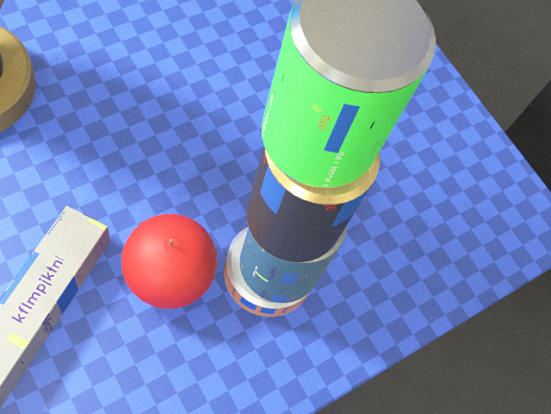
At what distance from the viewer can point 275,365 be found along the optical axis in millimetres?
633

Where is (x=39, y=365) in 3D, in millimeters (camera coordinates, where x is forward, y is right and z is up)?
(602, -203, -136)

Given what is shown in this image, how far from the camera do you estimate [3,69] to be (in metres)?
0.68

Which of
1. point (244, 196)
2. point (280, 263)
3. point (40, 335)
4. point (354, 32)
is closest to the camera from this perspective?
point (354, 32)

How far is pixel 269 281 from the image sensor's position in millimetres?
576

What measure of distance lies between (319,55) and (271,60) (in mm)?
456

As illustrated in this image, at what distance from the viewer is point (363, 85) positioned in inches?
12.92

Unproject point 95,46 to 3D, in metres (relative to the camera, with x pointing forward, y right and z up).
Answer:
(0.747, -0.193, 0.172)

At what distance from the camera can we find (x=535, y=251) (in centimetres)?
72.5

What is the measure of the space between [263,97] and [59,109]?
211 mm

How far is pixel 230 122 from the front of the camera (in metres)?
0.73

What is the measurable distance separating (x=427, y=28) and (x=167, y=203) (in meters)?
0.39

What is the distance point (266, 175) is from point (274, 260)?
11.4 cm

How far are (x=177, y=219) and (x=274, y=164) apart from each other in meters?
0.20

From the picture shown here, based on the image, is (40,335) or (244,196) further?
(244,196)

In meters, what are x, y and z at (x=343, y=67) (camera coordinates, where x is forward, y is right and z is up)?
(0.328, 0.032, 0.065)

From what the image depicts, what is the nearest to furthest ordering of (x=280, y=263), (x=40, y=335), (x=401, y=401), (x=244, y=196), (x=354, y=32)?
(x=354, y=32), (x=280, y=263), (x=40, y=335), (x=244, y=196), (x=401, y=401)

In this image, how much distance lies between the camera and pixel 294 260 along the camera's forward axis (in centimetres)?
51.2

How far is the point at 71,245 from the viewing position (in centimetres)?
61.1

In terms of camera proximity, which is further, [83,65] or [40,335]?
[83,65]

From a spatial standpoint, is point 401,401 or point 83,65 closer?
point 83,65

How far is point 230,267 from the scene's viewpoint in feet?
2.07

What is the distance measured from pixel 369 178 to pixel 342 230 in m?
0.07
